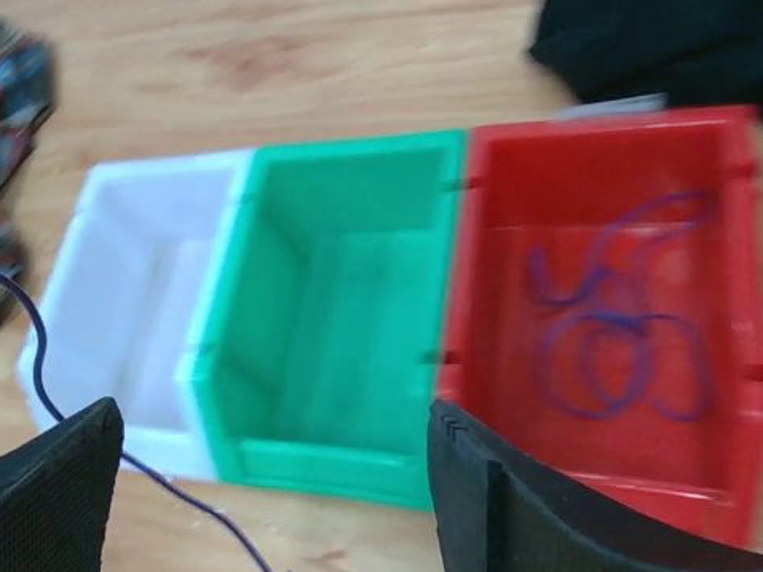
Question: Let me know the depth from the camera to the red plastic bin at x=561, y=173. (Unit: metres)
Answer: I'd say 0.340 metres.

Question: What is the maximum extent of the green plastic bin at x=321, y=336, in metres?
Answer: Estimated 0.183 metres.

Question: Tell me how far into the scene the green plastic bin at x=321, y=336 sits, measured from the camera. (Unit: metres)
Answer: Looks like 0.411 metres.

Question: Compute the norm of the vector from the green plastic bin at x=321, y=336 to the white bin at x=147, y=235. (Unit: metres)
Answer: Straight line: 0.153 metres.

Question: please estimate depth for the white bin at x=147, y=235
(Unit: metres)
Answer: The depth is 0.478 metres.

